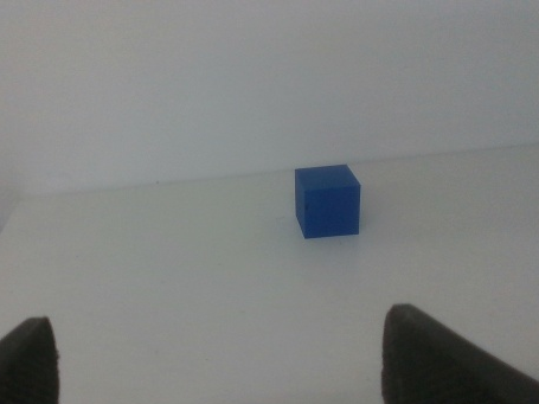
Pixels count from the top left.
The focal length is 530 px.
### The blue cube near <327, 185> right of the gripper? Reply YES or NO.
YES.

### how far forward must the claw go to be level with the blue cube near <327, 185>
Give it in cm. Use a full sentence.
The axial distance from the jaws to the blue cube near <327, 185> is 35.3 cm.

